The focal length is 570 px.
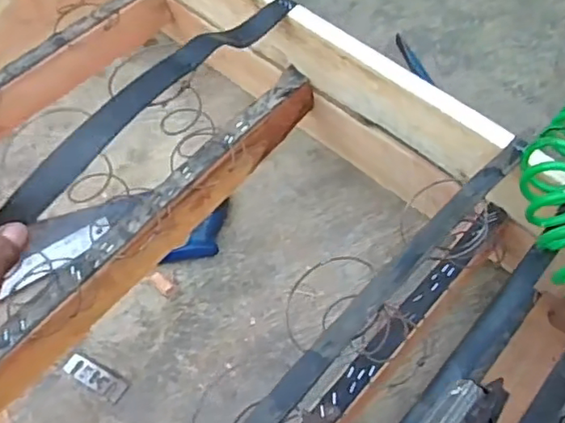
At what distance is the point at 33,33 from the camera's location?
3.179 feet

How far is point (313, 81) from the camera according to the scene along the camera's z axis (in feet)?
2.313

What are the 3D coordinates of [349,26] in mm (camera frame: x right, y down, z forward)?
(116, -304, 930)

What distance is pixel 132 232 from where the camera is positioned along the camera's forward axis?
0.664m

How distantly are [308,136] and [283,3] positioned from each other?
9.04 inches

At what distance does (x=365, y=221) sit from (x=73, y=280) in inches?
13.55

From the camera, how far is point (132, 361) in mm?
741

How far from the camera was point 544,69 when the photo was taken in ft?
2.667

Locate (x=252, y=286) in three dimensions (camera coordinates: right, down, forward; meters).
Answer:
(-0.028, 0.094, 0.754)

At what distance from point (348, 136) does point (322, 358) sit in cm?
40.5

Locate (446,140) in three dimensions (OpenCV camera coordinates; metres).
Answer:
(0.174, -0.075, 0.577)

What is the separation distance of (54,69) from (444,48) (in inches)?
21.52

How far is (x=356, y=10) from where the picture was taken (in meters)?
0.939

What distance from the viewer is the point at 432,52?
2.870 ft

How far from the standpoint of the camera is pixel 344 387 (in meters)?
0.536

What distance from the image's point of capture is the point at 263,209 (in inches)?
31.90
